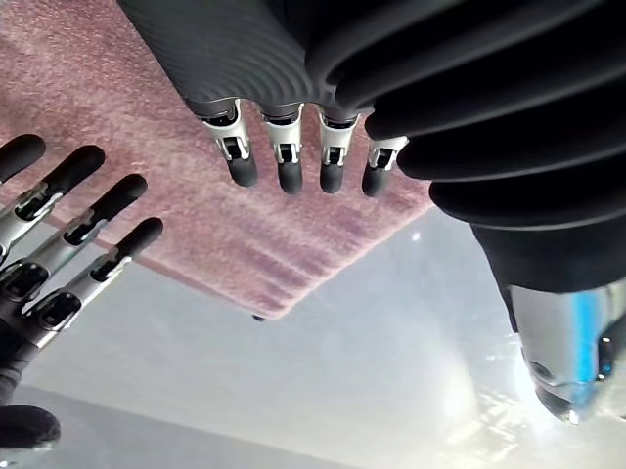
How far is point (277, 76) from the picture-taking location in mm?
72

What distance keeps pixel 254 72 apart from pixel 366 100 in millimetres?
29

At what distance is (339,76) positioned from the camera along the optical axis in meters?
0.064

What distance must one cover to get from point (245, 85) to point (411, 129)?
4.4 centimetres

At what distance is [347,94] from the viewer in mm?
63

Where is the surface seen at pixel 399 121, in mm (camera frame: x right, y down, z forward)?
(16, -25, 61)

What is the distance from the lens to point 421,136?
0.219 feet

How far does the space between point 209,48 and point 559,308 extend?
0.116 metres

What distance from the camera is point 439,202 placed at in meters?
0.073

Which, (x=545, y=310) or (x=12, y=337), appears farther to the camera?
(x=12, y=337)

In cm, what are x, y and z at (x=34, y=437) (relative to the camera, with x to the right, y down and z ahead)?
(-11.3, 7.7, 11.3)

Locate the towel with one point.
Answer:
(147, 166)

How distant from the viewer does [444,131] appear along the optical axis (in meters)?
0.062

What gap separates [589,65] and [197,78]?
0.080m

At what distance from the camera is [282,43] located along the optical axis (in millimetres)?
62

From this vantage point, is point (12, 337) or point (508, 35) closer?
point (508, 35)

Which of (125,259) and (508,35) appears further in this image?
(125,259)

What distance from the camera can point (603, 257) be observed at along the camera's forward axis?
69 millimetres
